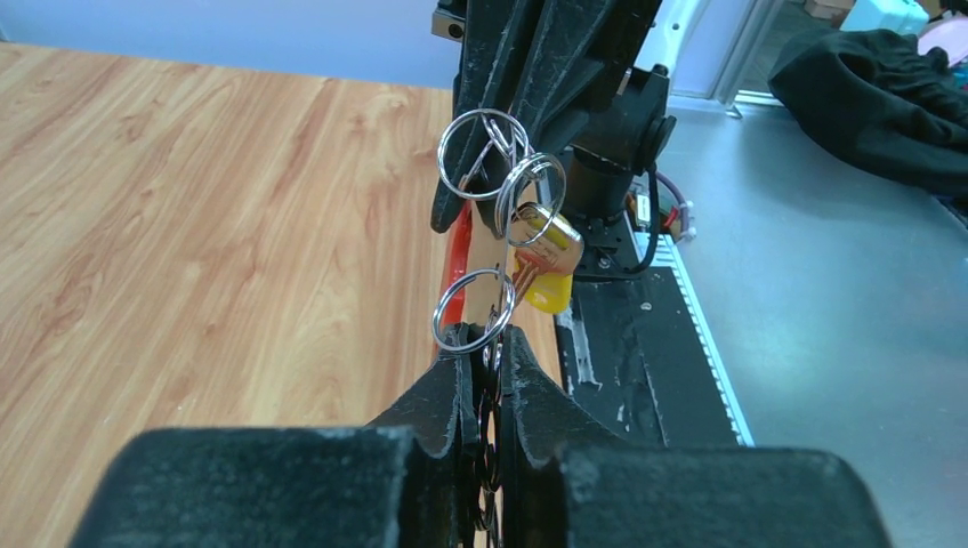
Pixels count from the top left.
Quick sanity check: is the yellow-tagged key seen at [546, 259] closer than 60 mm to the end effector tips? yep
